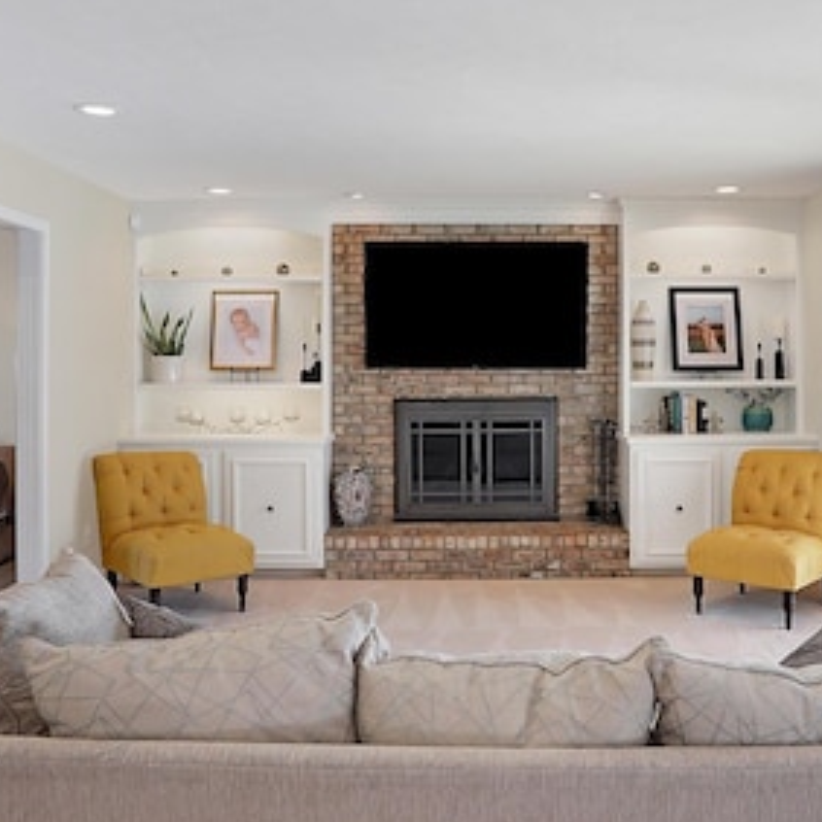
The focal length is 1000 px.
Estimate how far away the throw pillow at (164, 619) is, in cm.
236.5
